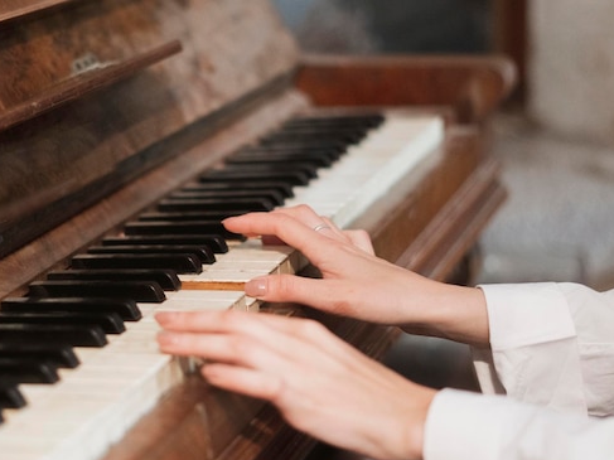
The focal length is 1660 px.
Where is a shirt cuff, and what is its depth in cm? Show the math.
Pixel: (527, 314)
Opposite edges: (488, 313), (571, 316)
Apparent span = sqrt((571 - 488)^2 + (316 - 313)^2) = 83 px
True span ≈ 5.7 cm
Depth = focal length * true span / apparent span = 1660 * 5.7 / 83 = 114.0 cm
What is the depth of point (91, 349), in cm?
100.2
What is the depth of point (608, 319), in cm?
112.9
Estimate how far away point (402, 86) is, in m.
1.677
